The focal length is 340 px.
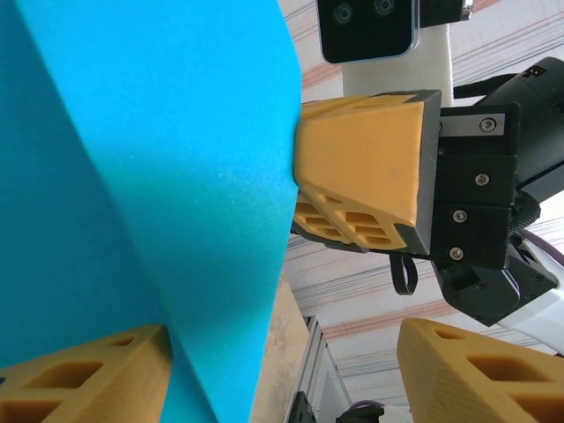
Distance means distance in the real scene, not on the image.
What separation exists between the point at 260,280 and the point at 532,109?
7.27 inches

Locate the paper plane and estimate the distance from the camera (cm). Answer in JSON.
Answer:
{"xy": [159, 175], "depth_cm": 6.6}

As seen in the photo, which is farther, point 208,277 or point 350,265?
point 350,265

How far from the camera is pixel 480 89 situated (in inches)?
8.99

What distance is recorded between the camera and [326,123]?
84mm

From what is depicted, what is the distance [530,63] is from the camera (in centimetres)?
54.4

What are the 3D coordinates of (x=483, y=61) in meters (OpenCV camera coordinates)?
(0.337, -0.243, 0.558)

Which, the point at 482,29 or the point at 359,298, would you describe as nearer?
the point at 482,29

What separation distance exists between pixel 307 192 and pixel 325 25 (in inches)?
4.06

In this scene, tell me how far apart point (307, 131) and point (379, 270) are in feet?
2.211

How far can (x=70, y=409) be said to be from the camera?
0.055 meters

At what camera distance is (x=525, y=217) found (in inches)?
8.32

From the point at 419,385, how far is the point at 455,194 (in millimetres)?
83

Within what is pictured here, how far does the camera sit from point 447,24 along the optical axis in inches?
5.62

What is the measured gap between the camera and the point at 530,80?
190mm

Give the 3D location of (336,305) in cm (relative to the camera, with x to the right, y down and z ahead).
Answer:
(12.7, 21.1, 75.4)

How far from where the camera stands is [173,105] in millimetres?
64
